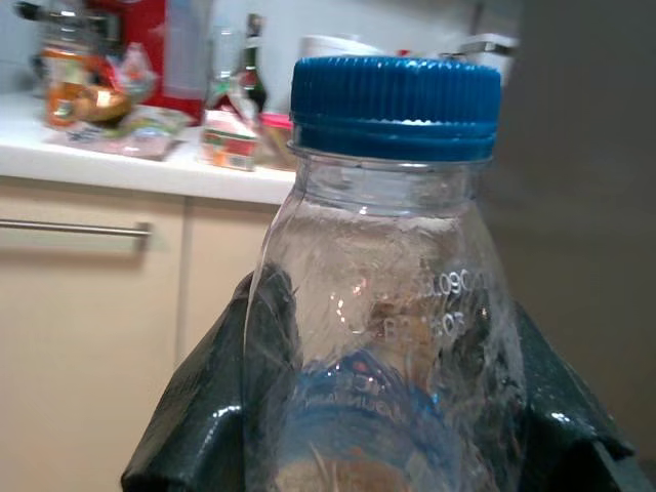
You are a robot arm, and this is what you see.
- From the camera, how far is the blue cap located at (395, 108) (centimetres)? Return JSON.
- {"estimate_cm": 6.1}
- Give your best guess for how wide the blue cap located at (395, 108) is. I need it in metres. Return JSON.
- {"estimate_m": 0.015}
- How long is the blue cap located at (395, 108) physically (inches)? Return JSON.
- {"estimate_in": 1.3}
